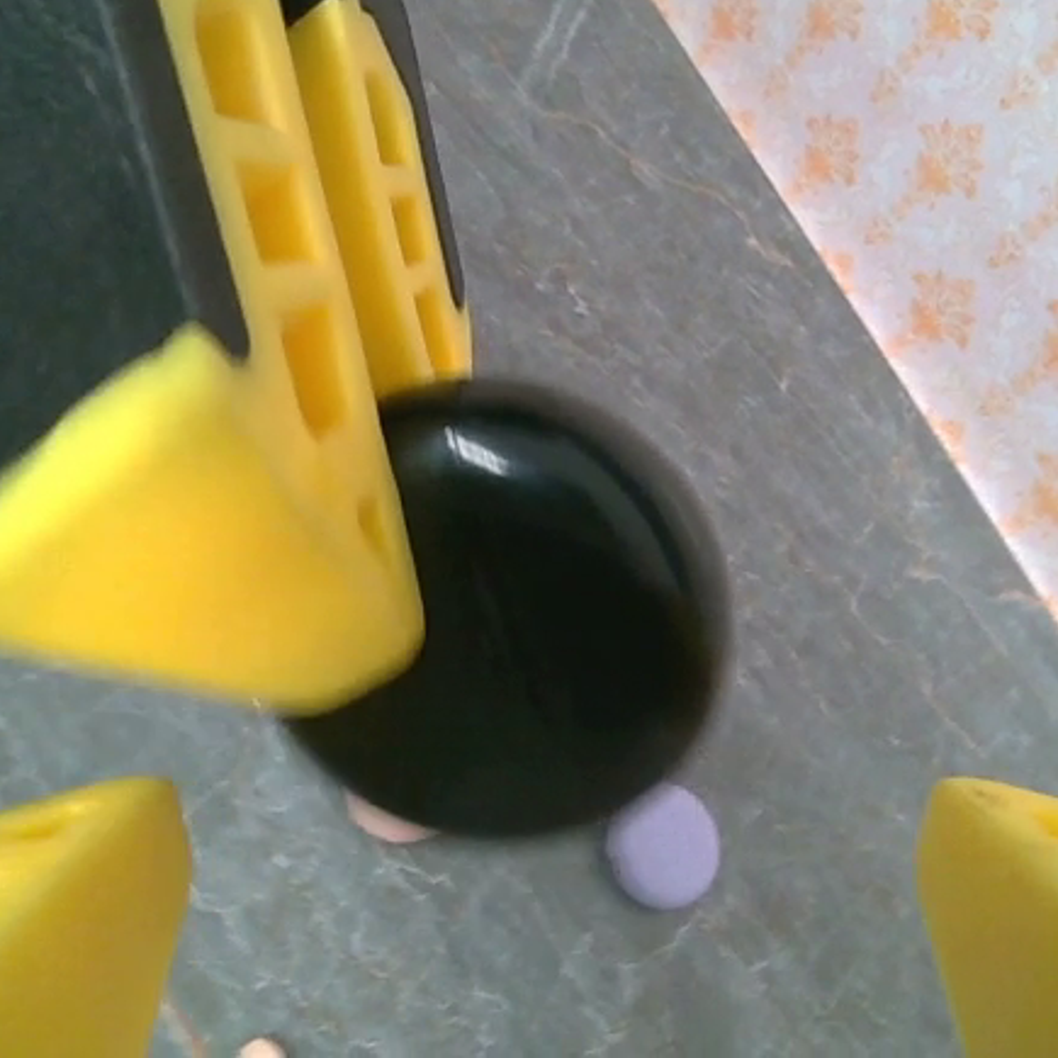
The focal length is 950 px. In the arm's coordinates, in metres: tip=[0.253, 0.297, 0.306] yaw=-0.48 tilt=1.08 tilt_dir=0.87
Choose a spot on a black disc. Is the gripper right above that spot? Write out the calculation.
Black disc: pixel (555, 694)
Going straight down, the gripper lands at: (556, 823)
Gap right in the image ≈ -0.005 m
Gap up in the image ≈ 0.009 m
Image right, in the arm's axes = (cos(yaw), sin(yaw)) = (cos(-0.48), sin(-0.48)) = (0.887, -0.462)
Image up, in the arm's axes = (-sin(yaw), cos(yaw)) = (0.462, 0.887)
Move = gap right × image right + gap up × image up = -0.005 × (0.887, -0.462) + 0.009 × (0.462, 0.887) = (0.000, 0.010) m
Target = tip + move = (0.253, 0.297) + (0.000, 0.010) = (0.253, 0.307) m
Distance to move = √(0.000² + 0.010²) = 0.010 m
Lined up (within 0.02 m)? 0.010 < 0.02, so yes
